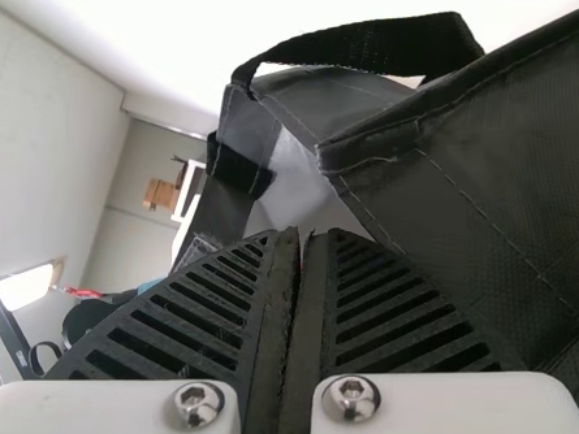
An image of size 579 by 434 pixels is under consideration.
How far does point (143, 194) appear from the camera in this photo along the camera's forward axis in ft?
12.43

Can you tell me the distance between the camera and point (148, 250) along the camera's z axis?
3.76 m

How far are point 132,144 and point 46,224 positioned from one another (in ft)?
3.02

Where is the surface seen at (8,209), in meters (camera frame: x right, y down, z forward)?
(-1.469, -0.039, 2.823)

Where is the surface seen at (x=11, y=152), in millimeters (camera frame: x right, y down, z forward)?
(-1407, -328, 2723)

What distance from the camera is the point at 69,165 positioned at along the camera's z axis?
3214 millimetres

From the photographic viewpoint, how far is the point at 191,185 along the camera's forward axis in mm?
3551

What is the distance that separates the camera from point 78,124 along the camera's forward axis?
319.6 cm

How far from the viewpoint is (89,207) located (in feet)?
11.68

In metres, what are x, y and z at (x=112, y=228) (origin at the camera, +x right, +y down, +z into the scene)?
(-1.263, 0.078, 3.810)

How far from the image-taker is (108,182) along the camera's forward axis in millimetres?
3706

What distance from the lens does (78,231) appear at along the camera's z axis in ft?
11.54

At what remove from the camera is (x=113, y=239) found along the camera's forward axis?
3.80m
